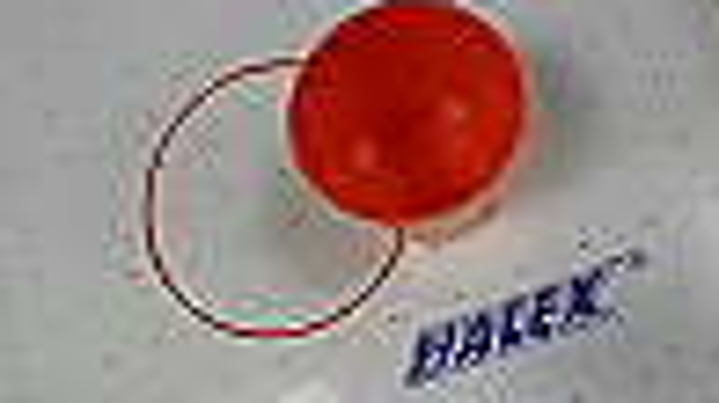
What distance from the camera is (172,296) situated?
294mm

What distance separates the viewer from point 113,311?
300 mm

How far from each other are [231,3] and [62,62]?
0.313 ft

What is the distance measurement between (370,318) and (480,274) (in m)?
0.048

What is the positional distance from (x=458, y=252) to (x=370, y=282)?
0.038 meters

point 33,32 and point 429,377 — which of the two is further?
point 33,32

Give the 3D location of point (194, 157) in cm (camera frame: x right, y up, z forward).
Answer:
(-7.6, 2.0, 30.6)

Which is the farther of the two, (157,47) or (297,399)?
(157,47)

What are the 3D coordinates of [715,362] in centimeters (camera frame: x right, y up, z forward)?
(12.3, -5.6, 22.7)

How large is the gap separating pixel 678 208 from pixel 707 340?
0.158ft

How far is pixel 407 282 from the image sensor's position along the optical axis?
26.7 centimetres

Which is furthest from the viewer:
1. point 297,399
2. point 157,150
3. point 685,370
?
point 157,150

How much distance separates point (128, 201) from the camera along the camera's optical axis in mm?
311

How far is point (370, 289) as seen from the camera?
0.886 feet

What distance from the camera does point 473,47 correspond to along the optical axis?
21.2 cm

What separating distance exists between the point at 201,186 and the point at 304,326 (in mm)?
81

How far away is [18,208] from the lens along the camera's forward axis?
32.8 centimetres

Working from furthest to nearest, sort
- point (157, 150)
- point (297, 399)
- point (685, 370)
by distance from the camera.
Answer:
1. point (157, 150)
2. point (297, 399)
3. point (685, 370)

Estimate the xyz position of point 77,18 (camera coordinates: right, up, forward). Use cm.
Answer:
(-14.4, 9.4, 34.4)

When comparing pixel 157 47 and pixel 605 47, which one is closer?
pixel 605 47

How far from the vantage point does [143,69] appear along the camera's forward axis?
32.5 cm

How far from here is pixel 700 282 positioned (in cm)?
23.5

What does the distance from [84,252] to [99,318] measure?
33 mm
